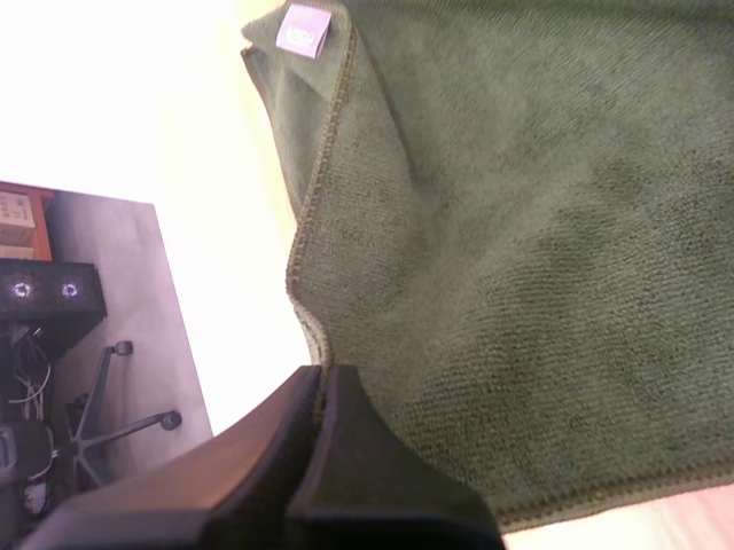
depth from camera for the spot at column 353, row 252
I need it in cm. Maybe 19.2 cm.
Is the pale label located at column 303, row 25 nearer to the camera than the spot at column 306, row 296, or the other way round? The spot at column 306, row 296, I think.
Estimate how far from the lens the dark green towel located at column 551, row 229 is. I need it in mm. The depth is 183 mm.
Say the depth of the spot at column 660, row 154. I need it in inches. The spot at column 660, row 154 sits about 7.1 in away.
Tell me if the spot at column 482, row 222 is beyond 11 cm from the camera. Yes.
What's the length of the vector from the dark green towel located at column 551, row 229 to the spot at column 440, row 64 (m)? My estimate is 0.114 m.
